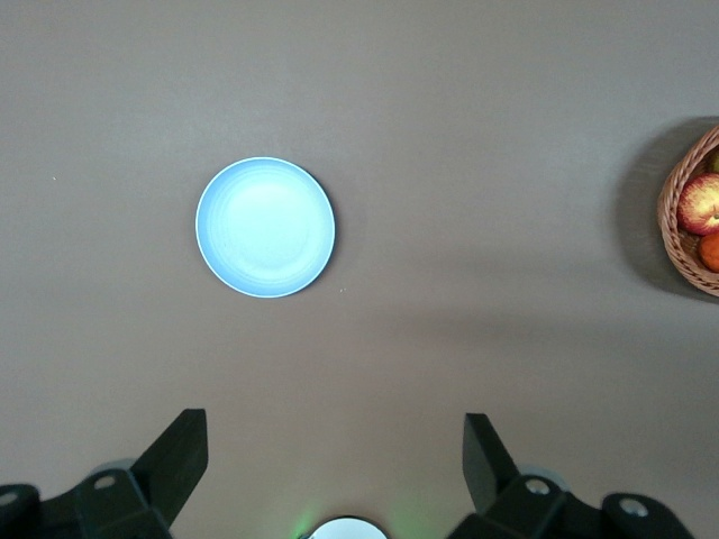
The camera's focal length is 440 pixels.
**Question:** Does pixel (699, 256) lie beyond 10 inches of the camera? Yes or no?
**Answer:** Yes.

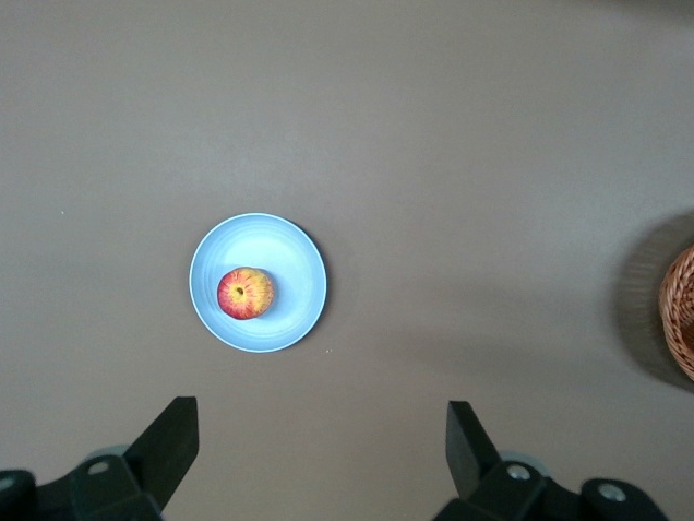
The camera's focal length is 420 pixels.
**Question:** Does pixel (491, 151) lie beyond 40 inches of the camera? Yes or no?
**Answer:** No.

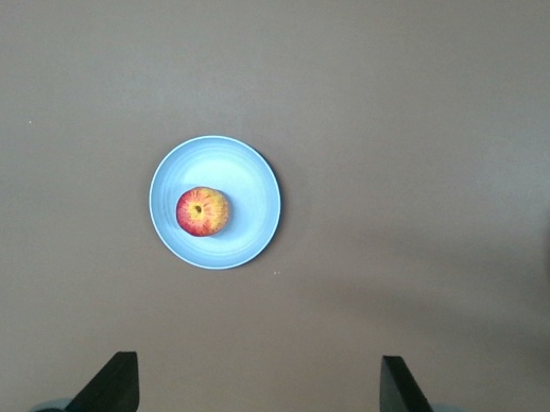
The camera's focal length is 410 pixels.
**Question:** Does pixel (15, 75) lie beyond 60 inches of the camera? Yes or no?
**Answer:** No.

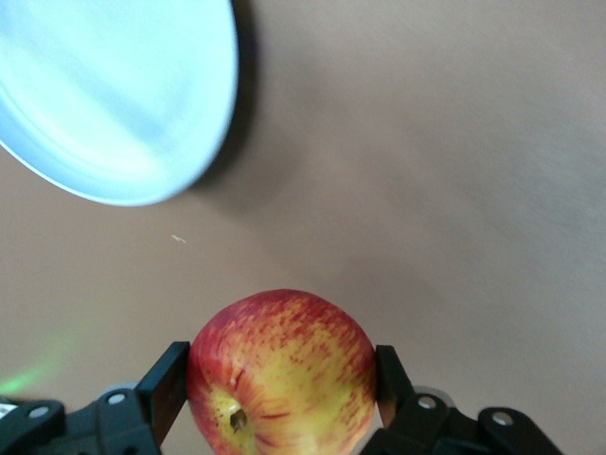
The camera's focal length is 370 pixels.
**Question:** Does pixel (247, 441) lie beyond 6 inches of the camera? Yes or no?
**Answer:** No.

